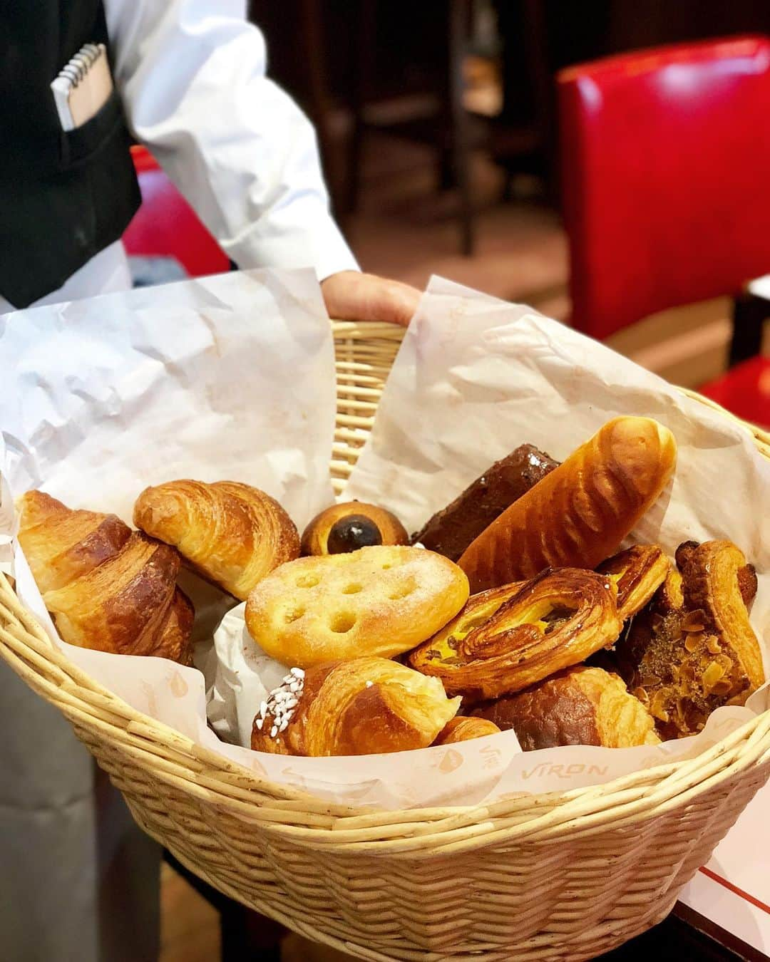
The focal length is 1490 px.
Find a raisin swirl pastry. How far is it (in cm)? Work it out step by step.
Position in the image: (522, 633)
Endpoints: (418, 670), (615, 596)
Span in pixels = sqrt((615 - 418)^2 + (670 - 596)^2) = 210 px
Actual span ≈ 10.5 cm
Distance from the camera = focal length * actual span / span in pixels = 1490 * 10.5 / 210 = 74.5 cm
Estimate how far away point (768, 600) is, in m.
0.79
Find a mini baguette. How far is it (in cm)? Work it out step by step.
Position in the image: (577, 506)
Endpoints: (472, 585), (671, 435)
Span in pixels = sqrt((671 - 472)^2 + (585 - 435)^2) = 249 px
Actual span ≈ 13.7 cm
Distance from the camera = focal length * actual span / span in pixels = 1490 * 13.7 / 249 = 82.0 cm
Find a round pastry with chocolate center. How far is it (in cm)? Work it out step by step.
Position in the image: (351, 529)
Endpoints: (302, 535), (401, 524)
Span in pixels = sqrt((401 - 302)^2 + (535 - 524)^2) = 100 px
Actual span ≈ 6.0 cm
Distance from the camera = focal length * actual span / span in pixels = 1490 * 6.0 / 100 = 89.4 cm
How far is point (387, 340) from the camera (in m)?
1.00
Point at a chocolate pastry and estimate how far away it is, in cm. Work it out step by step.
Position in the image: (484, 500)
Endpoints: (425, 546), (542, 452)
Span in pixels = sqrt((542 - 425)^2 + (546 - 452)^2) = 150 px
Actual span ≈ 8.9 cm
Distance from the camera = focal length * actual span / span in pixels = 1490 * 8.9 / 150 = 88.4 cm
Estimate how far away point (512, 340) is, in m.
0.94
